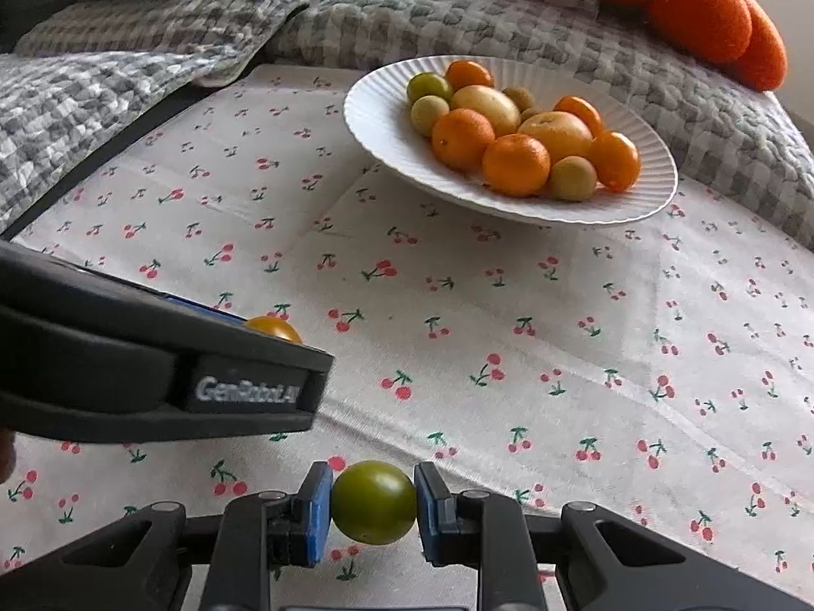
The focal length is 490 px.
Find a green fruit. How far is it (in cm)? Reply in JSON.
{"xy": [374, 497], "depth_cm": 12.6}
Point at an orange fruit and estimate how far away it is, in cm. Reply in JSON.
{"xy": [515, 164], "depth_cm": 23.6}
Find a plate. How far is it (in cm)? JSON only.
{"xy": [377, 106], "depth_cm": 28.1}
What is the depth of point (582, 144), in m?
0.244
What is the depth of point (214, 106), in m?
0.350
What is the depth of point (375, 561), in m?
0.162
